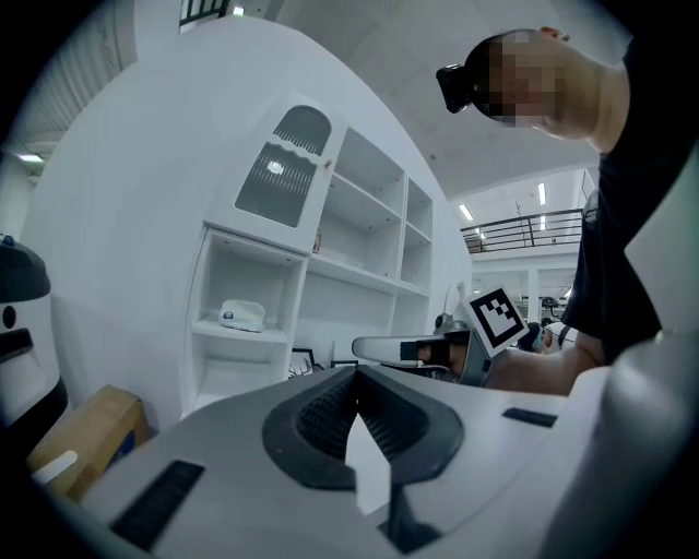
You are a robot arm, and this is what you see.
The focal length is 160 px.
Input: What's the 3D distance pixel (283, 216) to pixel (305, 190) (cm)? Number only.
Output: 11.7
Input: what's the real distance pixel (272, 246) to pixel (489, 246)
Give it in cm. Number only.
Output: 548.0
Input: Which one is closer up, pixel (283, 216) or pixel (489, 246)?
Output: pixel (283, 216)
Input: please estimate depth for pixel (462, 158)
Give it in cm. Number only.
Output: 342.9
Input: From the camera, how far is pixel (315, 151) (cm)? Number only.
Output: 47.8
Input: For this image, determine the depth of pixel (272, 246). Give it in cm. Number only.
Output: 42.1
